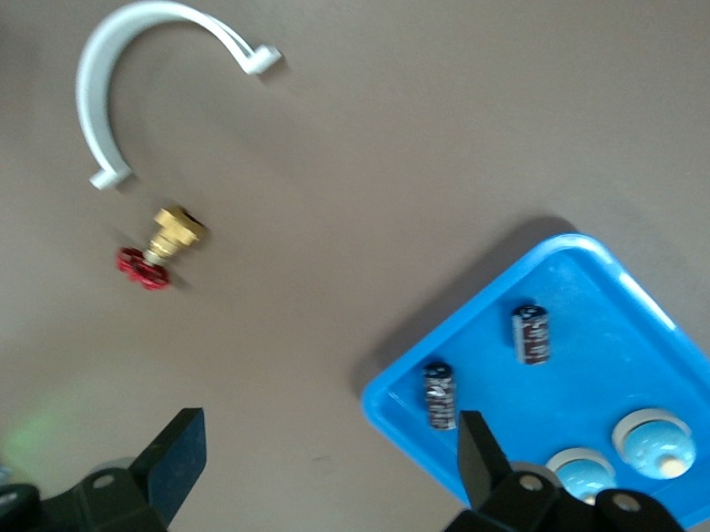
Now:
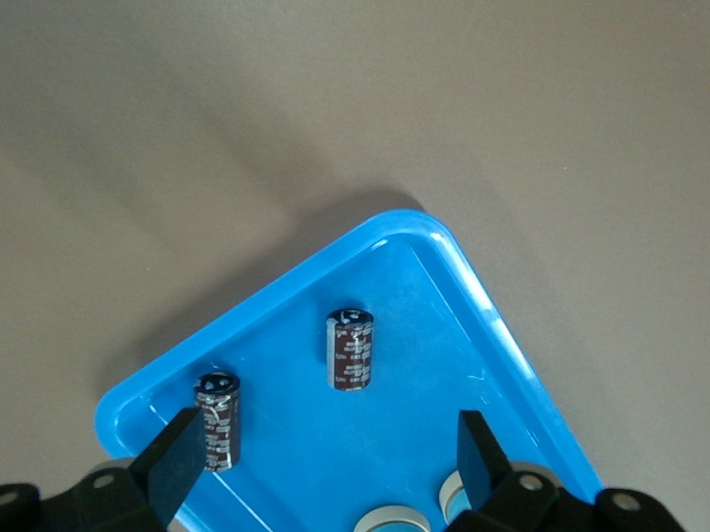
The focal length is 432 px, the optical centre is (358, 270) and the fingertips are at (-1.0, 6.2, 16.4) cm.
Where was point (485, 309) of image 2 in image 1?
[635, 293]
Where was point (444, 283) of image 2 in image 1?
[597, 276]
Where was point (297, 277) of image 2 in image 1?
[492, 292]
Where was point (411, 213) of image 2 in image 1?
[566, 235]
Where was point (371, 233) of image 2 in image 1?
[537, 255]
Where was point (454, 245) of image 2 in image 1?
[602, 248]
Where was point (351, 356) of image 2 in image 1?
[535, 339]
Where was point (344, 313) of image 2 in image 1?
[523, 309]
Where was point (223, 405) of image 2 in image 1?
[446, 384]
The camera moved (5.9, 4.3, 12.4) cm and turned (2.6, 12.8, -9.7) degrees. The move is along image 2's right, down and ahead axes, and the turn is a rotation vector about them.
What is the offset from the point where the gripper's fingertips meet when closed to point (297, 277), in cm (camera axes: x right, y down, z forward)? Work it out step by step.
Match in image 1: (492, 292)
Lens distortion: small
Without the rotation = (492, 292) rotated by (-2.6, -12.8, 9.7) degrees = (385, 324)
Shift in x = 385 - 297 = 88 px
Pixels from centre = 385 - 358 = 27 px
Depth = (focal length × move right - pixels from centre × move ahead) / shift = (432 × 5.9 - 27 × 12.4) / 88 = (2548.8 - 334.8) / 88 = 2214 / 88 = 25.2 cm
Right of the camera = (x - centre x) × depth / focal length = (297 - 358) × 25.2 / 432 = -3.6 cm
Down from the camera = (y - centre y) × depth / focal length = (277 - 270) × 25.2 / 432 = 0.4 cm
From the fingertips = (right, down, depth) - fingertips = (-3.6, 0.4, 25.2) - (-1.0, 6.2, 16.4) = (-2.6, -5.8, 8.8) cm
Between the fingers? no
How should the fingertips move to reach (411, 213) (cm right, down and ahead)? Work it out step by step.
Match in image 1: (566, 235)
Lens distortion: small
Without the rotation = (566, 235) rotated by (-2.6, -12.8, 9.7) degrees = (458, 282)
Shift in y = 282 - 213 = 69 px
Pixels from centre = 282 - 270 = 12 px
Depth = (focal length × move down - pixels from centre × move ahead) / shift = (432 × 4.3 - 12 × 12.4) / 69 = (1857.6 - 148.8) / 69 = 1708.8 / 69 = 24.8 cm
Right of the camera = (x - centre x) × depth / focal length = (411 - 358) × 24.8 / 432 = 3.0 cm
Down from the camera = (y - centre y) × depth / focal length = (213 - 270) × 24.8 / 432 = -3.3 cm
From the fingertips = (right, down, depth) - fingertips = (3.0, -3.3, 24.8) - (-1.0, 6.2, 16.4) = (4.0, -9.5, 8.4) cm
Between the fingers? no
